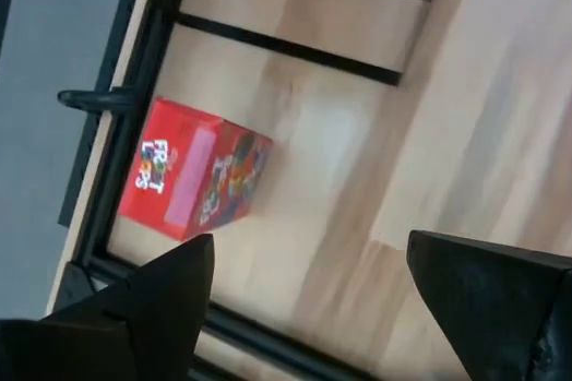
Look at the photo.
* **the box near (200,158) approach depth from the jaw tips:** 0.091 m
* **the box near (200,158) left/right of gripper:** Left
